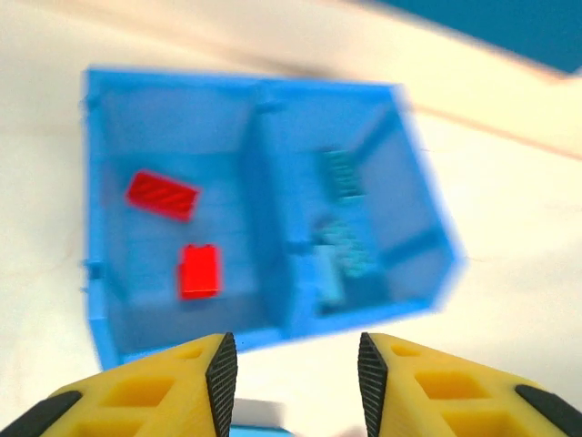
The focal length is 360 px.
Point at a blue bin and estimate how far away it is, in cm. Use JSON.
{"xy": [241, 138], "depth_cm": 39.3}
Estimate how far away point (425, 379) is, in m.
0.069
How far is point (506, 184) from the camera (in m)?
0.562
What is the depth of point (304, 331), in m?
0.315
